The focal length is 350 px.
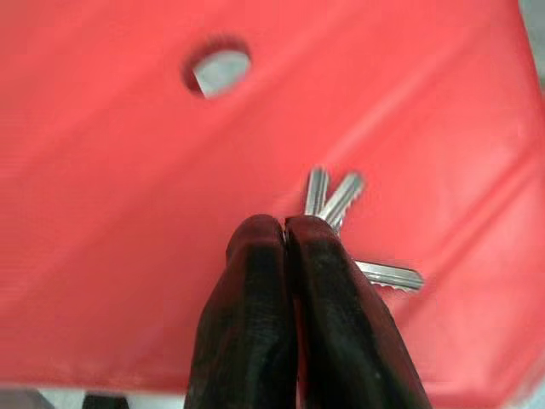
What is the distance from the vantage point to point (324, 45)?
0.13m

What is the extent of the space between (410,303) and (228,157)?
0.251 feet

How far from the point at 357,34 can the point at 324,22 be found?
1.3cm

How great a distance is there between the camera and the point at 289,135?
0.12 m

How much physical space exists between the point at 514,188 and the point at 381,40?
72 millimetres

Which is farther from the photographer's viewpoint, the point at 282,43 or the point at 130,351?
the point at 282,43

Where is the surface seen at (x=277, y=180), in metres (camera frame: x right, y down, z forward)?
(0.002, -0.007, 0.119)

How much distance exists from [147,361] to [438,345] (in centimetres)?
8.8

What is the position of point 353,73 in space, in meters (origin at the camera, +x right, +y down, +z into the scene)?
(0.031, -0.048, 0.129)

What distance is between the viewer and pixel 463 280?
0.11 metres

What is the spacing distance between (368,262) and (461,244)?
3.3 cm

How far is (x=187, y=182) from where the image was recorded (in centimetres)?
11.9

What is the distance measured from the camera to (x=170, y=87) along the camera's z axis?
0.13 meters

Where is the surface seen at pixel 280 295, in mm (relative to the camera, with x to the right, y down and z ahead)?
(2, 16, 60)

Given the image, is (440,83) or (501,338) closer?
(501,338)

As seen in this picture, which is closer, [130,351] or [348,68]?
[130,351]

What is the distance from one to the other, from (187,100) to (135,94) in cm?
2.0

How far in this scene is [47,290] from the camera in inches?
4.31

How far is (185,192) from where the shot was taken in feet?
0.39

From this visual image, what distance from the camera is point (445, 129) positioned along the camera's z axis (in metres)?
0.12

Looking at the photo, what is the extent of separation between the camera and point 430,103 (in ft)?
0.41
